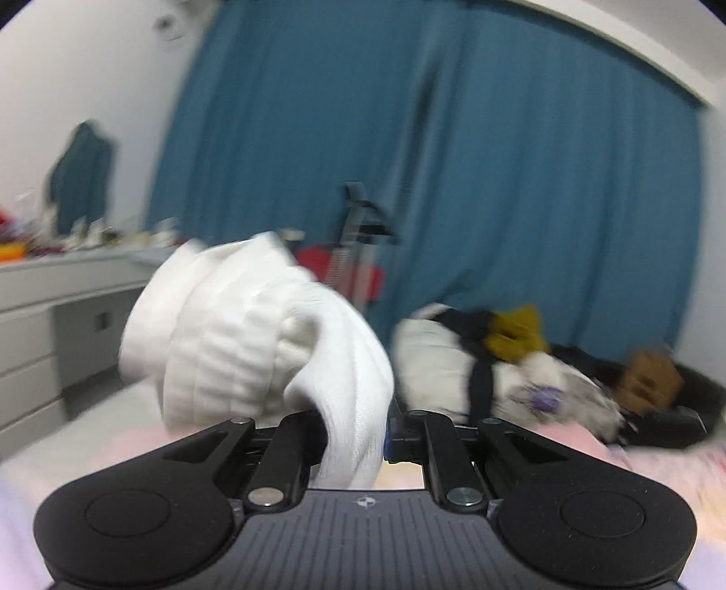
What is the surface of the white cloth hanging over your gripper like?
Wrinkled and folded

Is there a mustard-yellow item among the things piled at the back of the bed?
Yes, there is

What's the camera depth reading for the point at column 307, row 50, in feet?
4.8 feet

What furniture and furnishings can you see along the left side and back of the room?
White drawers, a mirror and long curtains

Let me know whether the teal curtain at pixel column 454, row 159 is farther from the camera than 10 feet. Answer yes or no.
no

